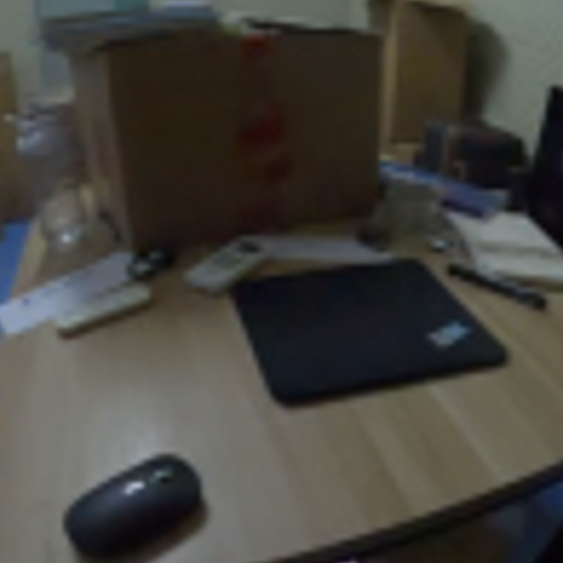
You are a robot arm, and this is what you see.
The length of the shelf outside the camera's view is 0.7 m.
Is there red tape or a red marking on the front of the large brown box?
Yes, there is a red strip running down the front of the box.

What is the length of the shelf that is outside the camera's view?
0.7 m

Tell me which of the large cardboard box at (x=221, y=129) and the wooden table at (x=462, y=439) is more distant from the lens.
The large cardboard box

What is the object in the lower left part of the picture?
A black computer mouse

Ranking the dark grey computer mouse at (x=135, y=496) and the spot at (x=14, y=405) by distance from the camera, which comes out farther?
The spot at (x=14, y=405)

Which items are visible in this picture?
Mouse, mouse pad, cardboard box, glass jar, remote control, pen, papers, desk

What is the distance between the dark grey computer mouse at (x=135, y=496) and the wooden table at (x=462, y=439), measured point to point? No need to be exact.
27 cm

